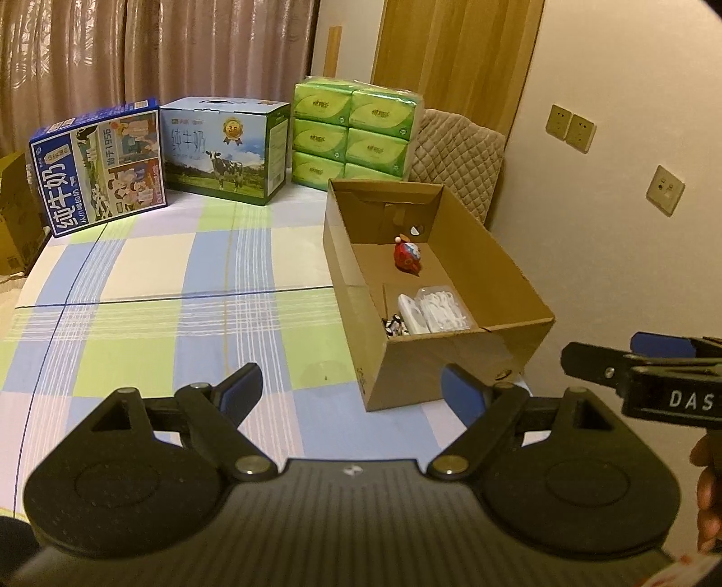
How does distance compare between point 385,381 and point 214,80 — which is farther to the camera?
point 214,80

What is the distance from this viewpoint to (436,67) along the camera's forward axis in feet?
2.40

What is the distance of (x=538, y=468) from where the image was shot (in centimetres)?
5.3

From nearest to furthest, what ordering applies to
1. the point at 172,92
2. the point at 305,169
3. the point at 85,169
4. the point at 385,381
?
1. the point at 385,381
2. the point at 85,169
3. the point at 305,169
4. the point at 172,92

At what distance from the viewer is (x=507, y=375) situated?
39.4cm

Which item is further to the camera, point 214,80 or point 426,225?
point 214,80

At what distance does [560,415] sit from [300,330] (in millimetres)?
399

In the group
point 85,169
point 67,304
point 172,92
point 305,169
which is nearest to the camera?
point 67,304

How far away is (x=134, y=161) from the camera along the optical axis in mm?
524

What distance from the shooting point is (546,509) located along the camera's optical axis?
0.138 ft

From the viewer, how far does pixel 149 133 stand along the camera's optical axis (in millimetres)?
508

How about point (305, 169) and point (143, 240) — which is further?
point (305, 169)

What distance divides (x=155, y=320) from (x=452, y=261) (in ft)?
1.59

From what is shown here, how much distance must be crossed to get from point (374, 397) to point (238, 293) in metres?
0.26

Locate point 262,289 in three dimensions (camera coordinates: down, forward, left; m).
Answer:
(0.005, 0.497, 0.135)

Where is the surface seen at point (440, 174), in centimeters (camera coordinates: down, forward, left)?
(-31.6, 89.3, -24.9)

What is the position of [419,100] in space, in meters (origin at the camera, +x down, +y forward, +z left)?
(-0.364, 0.581, -0.132)

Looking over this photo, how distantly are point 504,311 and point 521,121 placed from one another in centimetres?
78.7

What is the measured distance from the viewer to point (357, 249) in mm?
601

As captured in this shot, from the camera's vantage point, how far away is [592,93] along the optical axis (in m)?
0.60

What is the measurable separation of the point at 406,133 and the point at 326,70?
64.5cm

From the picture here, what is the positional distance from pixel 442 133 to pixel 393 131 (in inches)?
11.26

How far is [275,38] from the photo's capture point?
120.1cm
